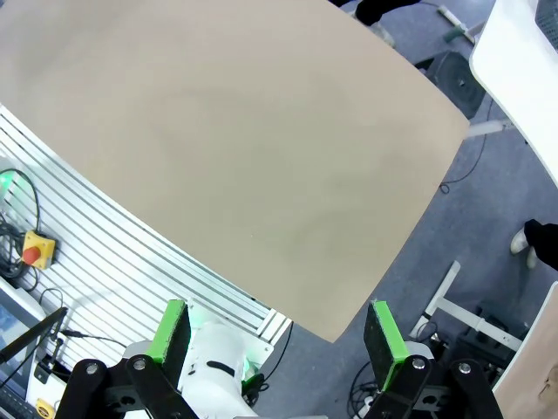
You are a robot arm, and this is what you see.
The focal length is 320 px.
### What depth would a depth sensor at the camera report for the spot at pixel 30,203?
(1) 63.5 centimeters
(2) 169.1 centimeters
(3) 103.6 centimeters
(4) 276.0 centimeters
(1)

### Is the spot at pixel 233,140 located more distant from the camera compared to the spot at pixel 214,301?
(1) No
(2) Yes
(1)

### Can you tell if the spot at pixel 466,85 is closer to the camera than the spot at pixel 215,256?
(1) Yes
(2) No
(2)

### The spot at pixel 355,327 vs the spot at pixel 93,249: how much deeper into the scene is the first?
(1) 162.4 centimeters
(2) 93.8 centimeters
(2)

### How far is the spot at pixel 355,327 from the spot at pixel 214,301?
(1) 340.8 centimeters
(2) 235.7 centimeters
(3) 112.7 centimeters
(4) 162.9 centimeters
(3)

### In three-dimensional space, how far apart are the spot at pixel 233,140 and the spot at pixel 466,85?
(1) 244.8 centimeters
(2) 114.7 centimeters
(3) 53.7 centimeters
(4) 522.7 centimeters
(2)

